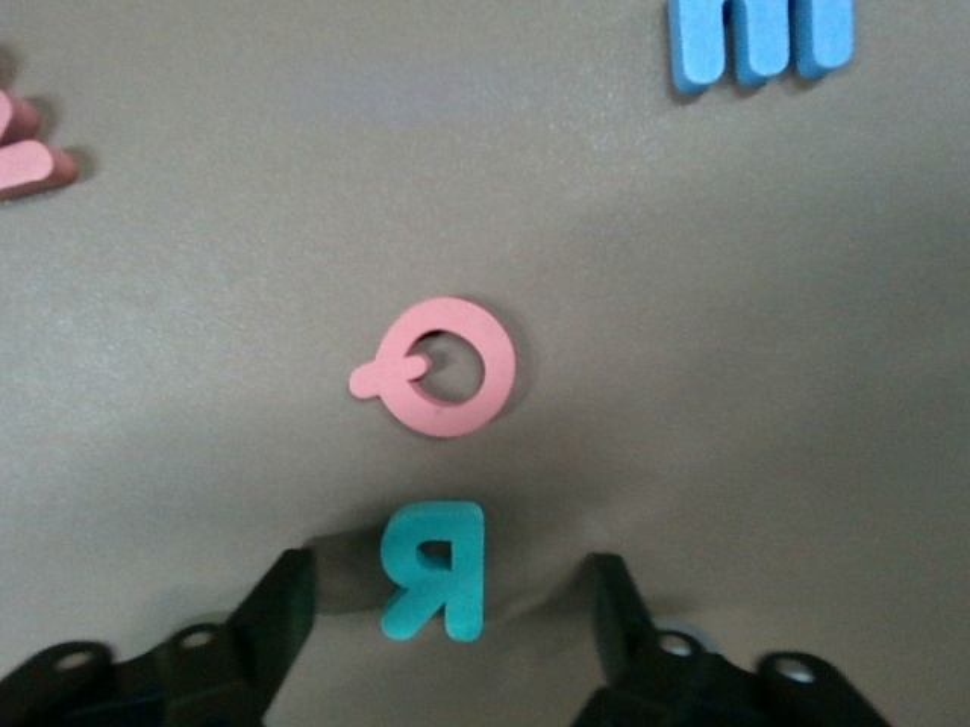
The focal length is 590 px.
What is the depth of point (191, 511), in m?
0.149
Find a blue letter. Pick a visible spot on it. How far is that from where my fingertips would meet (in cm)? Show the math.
Where the fingertips would meet: pixel (452, 591), depth ≈ 16.4 cm
Blue letter: pixel (432, 583), depth ≈ 14.3 cm
Ahead = object depth - fingertip depth = 14.3 - 16.4 = -2.1 cm
Right of the fingertips ≈ -0.4 cm
Down from the fingertips ≈ -1.0 cm
Straight-line distance = sqrt(ahead^2 + right^2 + down^2) = sqrt((-2.1)^2 + (-0.4)^2 + (-1.0)^2) = 2.4 cm
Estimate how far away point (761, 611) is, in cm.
15.0
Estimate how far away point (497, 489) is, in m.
0.147
